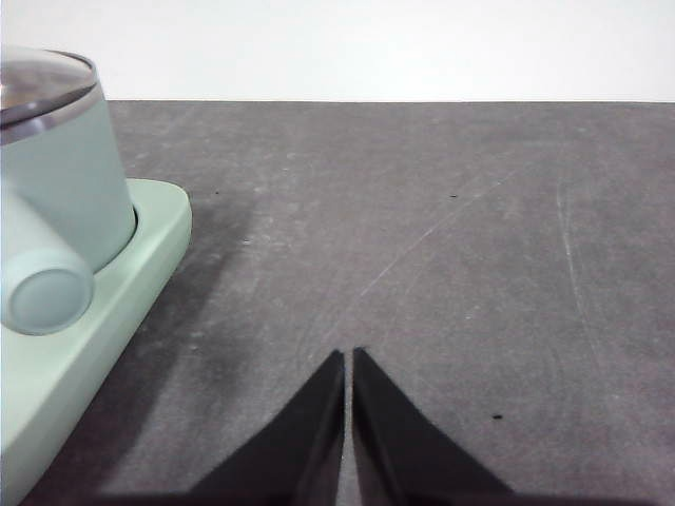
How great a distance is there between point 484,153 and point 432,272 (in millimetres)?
239

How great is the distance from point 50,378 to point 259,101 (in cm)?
57.3

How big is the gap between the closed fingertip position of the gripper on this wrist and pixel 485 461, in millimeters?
141

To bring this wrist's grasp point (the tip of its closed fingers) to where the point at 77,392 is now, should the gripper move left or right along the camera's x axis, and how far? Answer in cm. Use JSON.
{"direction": "left", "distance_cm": 12.0}

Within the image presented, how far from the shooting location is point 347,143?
561 millimetres

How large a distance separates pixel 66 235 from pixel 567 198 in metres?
0.40

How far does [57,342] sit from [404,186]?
1.091 ft

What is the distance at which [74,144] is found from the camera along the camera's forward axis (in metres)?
0.23

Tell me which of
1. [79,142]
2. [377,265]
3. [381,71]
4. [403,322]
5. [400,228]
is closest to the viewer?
[79,142]

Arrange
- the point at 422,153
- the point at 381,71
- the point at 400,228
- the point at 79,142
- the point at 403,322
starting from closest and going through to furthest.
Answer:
the point at 79,142
the point at 403,322
the point at 400,228
the point at 422,153
the point at 381,71

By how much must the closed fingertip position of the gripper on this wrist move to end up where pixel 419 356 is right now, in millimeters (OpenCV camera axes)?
(42, 33, 159)

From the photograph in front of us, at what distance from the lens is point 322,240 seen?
1.269 feet

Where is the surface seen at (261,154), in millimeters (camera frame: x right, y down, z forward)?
(-96, -109, 535)

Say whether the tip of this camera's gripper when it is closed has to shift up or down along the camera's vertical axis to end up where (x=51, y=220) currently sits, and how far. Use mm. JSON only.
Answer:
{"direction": "up", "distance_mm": 44}

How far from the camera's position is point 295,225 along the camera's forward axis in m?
0.41

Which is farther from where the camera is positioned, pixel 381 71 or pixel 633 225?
pixel 381 71

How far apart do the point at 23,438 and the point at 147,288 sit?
106 mm

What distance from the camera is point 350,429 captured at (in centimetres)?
24.2

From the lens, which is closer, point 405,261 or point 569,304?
point 569,304

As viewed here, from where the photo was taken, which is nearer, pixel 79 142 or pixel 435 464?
pixel 435 464

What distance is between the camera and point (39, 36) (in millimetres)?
674

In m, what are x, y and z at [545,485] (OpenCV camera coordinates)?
(0.090, 0.106, 0.216)

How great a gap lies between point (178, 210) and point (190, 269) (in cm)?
5.5

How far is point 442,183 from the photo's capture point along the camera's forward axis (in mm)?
470

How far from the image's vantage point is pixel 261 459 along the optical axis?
7.4 centimetres

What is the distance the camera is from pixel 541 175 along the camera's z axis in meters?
0.48

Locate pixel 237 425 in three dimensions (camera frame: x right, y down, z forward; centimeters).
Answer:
(-5.5, 8.9, 24.3)
